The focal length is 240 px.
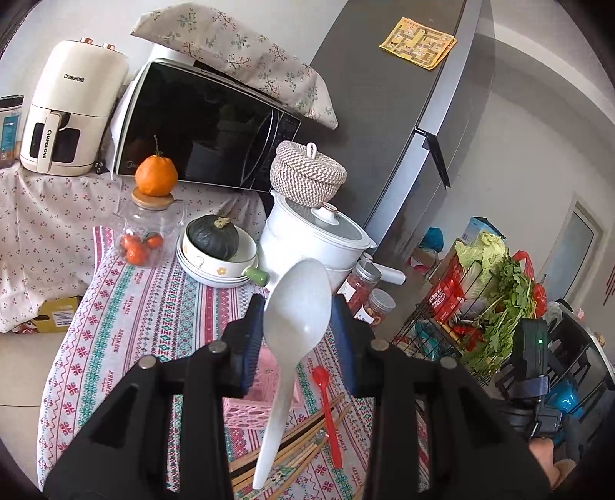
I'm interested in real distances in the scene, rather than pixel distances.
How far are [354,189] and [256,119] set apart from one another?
0.36 meters

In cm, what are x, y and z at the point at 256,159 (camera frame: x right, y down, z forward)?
(-10.9, -21.9, 60.0)

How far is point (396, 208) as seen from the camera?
63.0 cm

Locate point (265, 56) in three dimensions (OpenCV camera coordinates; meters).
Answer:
(-0.069, -0.406, 0.399)

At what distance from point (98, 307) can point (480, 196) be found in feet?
10.13

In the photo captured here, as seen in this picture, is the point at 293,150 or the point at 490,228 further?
the point at 490,228

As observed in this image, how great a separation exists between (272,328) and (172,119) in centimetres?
46.0

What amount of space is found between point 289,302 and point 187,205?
0.54m

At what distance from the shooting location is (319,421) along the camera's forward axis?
0.27 m

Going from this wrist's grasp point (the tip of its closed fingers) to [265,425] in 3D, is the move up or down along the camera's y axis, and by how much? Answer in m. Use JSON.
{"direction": "down", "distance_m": 0.184}

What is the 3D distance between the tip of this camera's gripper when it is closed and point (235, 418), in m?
0.18

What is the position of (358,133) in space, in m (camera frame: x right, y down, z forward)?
(0.199, -0.348, 0.687)

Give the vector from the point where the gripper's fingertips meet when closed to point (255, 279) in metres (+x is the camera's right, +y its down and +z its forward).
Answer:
(-0.074, 0.033, 0.287)

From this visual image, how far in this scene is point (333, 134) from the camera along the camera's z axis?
747mm

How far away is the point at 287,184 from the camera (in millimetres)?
475

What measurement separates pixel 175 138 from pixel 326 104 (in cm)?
40.4

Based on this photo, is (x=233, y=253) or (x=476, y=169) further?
(x=476, y=169)

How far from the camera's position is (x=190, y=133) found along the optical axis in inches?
17.13

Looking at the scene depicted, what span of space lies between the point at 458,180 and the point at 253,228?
2.62 metres

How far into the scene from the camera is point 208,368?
63 mm

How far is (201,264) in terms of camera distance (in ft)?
1.26

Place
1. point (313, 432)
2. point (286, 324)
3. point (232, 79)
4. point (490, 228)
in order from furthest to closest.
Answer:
point (490, 228) → point (232, 79) → point (313, 432) → point (286, 324)

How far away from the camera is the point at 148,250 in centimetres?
39.1

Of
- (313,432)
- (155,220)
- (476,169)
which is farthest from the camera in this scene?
(476,169)

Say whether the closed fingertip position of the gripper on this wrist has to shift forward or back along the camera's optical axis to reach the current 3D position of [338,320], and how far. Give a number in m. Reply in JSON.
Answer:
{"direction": "back", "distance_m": 0.023}

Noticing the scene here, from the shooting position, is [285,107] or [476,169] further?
[476,169]

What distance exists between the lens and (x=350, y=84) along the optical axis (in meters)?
0.69
